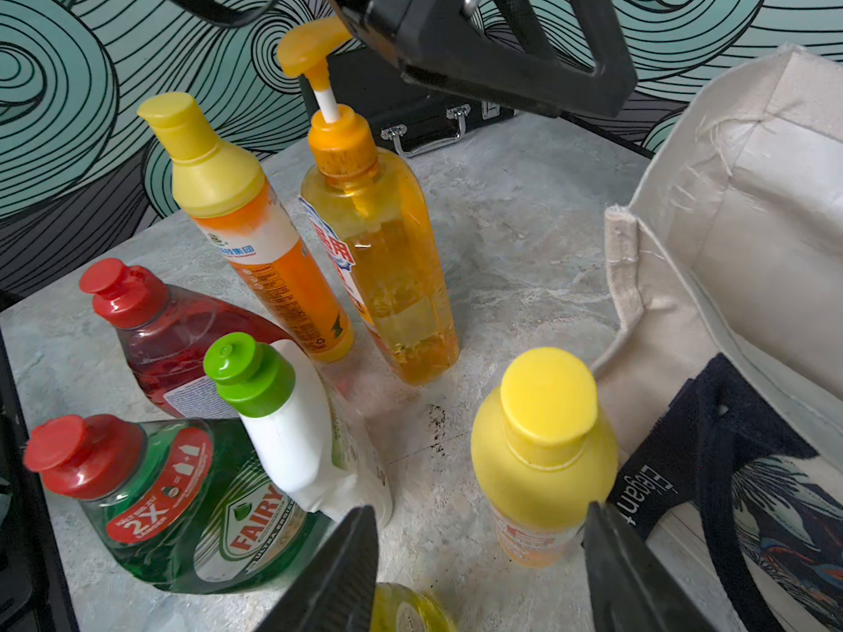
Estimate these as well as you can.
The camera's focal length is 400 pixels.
Dragging the mouse pointer from the yellow-capped bottle at [363, 195] to the orange bottle at [222, 187] in this image, which way would it move, left or right?
=> Left
If you trim the photo inward from its left edge, which gets cut off first, the orange bottle at [222, 187] or the yellow-capped bottle at [363, 195]?
=> The orange bottle
